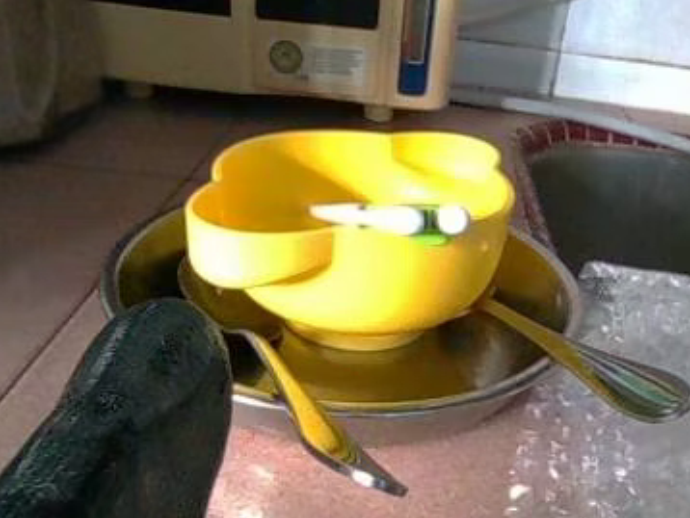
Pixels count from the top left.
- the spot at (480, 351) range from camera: 25.7 cm
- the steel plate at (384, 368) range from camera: 25.8 cm
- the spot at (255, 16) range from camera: 45.7 cm
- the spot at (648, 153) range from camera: 54.8 cm
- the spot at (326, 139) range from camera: 31.7 cm
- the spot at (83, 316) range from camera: 28.7 cm
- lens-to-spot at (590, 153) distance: 55.1 cm
